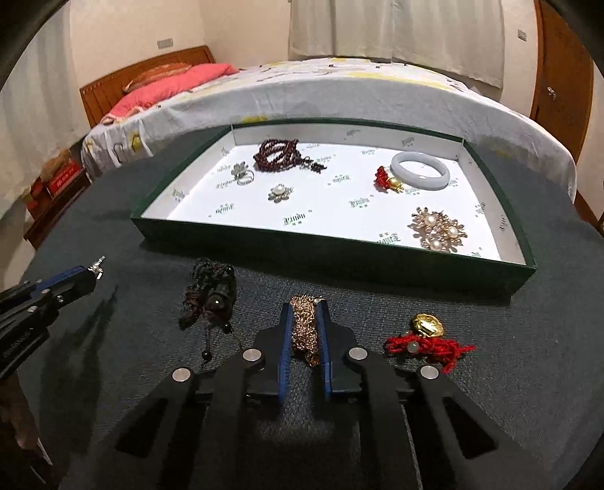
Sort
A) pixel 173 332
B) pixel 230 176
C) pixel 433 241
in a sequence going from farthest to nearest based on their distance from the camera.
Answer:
pixel 230 176
pixel 433 241
pixel 173 332

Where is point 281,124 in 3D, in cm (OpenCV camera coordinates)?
(-3.1, -17.3, 27.8)

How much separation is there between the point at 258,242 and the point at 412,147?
0.774ft

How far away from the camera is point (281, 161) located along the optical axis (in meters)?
0.252

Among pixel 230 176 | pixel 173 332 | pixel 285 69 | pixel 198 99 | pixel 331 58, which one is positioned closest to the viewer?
pixel 173 332

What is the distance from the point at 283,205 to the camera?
0.664 feet

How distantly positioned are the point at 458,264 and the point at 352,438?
10.9cm

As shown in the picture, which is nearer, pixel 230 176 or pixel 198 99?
pixel 230 176

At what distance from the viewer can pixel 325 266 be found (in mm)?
143

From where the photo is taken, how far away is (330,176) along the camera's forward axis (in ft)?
0.744

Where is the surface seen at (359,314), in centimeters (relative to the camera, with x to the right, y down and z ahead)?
(3.2, 3.7, 13.2)

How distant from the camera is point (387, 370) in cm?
6.8

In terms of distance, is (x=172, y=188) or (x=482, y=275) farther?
(x=172, y=188)

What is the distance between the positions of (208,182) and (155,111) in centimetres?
67.0

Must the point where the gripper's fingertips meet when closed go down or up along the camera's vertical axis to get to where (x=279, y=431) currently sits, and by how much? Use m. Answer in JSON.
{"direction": "down", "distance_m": 0.054}

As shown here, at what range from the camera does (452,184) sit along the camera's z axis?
20.6 centimetres

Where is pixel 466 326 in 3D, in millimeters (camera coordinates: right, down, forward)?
(101, 47, 115)

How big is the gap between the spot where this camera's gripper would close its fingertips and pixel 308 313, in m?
0.002

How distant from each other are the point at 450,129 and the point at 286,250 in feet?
1.437

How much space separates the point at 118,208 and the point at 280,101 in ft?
1.302

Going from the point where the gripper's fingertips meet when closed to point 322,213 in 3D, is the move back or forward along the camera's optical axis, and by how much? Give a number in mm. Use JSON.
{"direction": "forward", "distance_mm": 62}

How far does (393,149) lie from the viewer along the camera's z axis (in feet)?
0.854

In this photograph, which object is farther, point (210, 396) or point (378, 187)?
point (378, 187)

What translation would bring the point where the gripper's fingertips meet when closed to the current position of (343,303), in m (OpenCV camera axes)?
(0.022, -0.005, 0.008)

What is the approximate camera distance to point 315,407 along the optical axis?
9.9 cm

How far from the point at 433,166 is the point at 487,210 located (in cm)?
8.9

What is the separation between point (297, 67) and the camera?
2.685 feet
